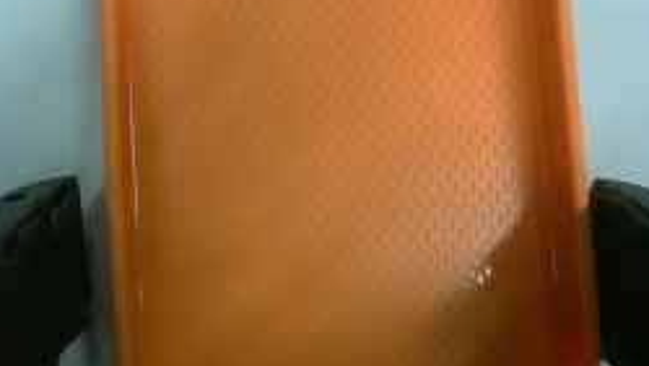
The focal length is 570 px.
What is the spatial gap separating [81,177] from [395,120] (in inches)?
2.15

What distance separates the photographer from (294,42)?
0.297 ft

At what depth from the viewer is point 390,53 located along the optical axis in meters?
0.092

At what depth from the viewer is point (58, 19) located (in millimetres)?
98

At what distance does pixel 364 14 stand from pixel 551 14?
2.9cm

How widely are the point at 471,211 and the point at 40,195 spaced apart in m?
0.064

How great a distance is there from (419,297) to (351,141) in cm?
2.6

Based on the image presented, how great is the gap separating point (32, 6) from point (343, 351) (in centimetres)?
8.1

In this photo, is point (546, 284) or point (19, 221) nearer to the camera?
point (19, 221)

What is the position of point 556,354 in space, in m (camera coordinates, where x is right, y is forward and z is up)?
(0.035, 0.089, -0.026)

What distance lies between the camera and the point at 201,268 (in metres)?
0.086

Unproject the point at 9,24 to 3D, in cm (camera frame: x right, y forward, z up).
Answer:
(-5.7, 9.7, 2.8)

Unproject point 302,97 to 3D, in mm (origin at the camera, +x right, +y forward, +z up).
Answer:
(-4, 90, 14)

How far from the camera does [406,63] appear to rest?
0.092m

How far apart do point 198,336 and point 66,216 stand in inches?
1.05

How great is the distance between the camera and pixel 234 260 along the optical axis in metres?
0.087

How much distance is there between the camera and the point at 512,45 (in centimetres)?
9.5

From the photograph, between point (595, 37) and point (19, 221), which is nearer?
point (19, 221)

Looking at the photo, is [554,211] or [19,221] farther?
[554,211]

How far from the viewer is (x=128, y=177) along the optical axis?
0.085 metres

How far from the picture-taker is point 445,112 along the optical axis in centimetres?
9.7
